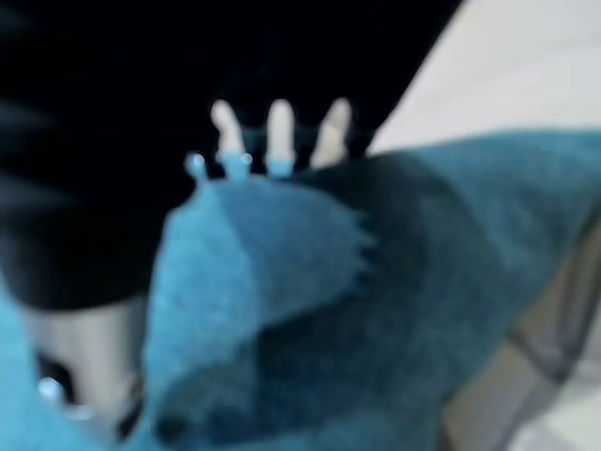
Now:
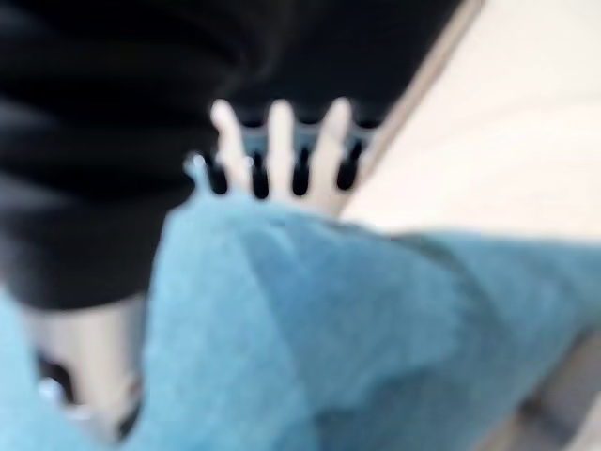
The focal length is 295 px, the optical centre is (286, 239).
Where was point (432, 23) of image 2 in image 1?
on the gripper
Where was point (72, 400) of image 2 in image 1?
on the gripper
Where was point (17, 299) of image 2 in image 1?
on the gripper
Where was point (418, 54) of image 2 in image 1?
on the gripper
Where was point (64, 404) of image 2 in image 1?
on the gripper
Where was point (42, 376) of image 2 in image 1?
on the gripper
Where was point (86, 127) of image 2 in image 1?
on the gripper
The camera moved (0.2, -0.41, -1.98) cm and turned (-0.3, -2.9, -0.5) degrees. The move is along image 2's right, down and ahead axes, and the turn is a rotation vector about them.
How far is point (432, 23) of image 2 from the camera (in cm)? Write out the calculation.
Match in image 1: it moves with the camera, so can't triangulate
Depth ≈ 6.2 cm
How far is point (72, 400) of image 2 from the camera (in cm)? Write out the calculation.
Match in image 1: it moves with the camera, so can't triangulate
Depth ≈ 7.9 cm
